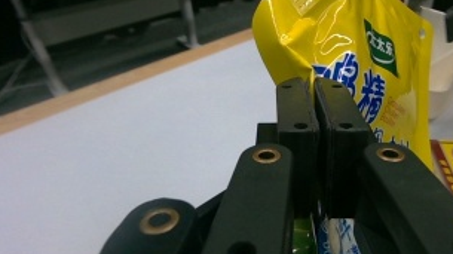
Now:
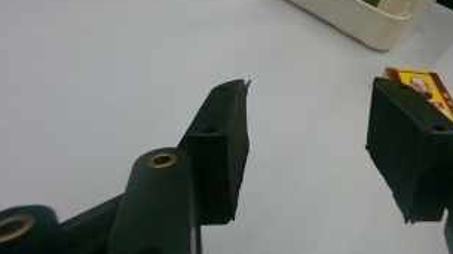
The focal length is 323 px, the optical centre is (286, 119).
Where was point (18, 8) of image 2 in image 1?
[129, 106]
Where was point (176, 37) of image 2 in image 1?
[240, 121]
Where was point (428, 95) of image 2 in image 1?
out of view
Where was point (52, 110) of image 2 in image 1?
[147, 188]
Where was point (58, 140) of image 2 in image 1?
hidden
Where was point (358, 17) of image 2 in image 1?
hidden
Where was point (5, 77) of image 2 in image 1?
[118, 162]
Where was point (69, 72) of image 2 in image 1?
[160, 155]
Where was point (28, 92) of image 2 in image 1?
[132, 174]
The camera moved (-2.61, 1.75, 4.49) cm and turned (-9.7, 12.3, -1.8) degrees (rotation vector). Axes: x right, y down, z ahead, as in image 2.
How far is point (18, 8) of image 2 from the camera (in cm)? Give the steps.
Match in image 1: (129, 106)
Lens distortion: small
Corrected for the turn = (129, 106) rotated by (9.7, -12.3, 1.8) degrees = (27, 37)
Disparity in y = 37 - 8 = 29 px
Pixels from centre = 37 - 119 = -82 px
Depth = (focal length * move down - pixels from centre * move ahead) / disparity = (323 * 1.75 - (-82) * 4.49) / 29 = (565.25 - (-368.18)) / 29 = 933.43 / 29 = 32.2 cm
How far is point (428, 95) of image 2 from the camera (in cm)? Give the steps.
Match in image 1: out of view, so can't triangulate
Depth by eye: about 31.2 cm
